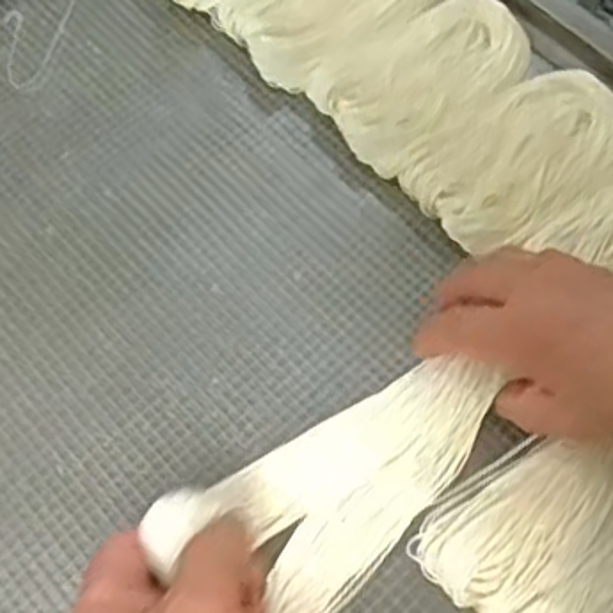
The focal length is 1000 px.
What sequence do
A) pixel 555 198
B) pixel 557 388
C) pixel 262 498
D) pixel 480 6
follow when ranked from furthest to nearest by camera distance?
pixel 480 6 → pixel 555 198 → pixel 262 498 → pixel 557 388

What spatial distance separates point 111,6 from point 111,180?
133 millimetres

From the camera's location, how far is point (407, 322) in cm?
54.7

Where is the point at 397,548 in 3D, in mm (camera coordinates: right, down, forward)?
(44, 116, 491)

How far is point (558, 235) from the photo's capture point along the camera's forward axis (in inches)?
21.25

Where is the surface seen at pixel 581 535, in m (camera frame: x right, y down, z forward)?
(0.131, 0.109, 0.477)

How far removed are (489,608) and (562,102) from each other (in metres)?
0.29

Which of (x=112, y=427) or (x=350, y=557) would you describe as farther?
(x=112, y=427)

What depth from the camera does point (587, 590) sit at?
0.46 metres

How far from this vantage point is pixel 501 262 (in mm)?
479

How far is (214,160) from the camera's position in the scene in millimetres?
606

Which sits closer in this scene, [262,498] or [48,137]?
[262,498]

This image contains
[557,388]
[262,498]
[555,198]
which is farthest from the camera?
[555,198]

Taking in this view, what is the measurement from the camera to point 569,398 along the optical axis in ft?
1.45

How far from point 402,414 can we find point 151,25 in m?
0.31

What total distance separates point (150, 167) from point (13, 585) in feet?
0.80

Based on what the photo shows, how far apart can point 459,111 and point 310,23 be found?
10.9 centimetres

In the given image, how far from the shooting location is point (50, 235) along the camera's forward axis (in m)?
0.58

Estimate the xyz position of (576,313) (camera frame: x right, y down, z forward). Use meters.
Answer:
(0.120, 0.003, 0.440)

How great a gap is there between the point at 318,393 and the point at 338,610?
0.369 feet

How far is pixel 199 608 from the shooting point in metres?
0.36

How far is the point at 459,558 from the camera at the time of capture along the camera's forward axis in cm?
48.0
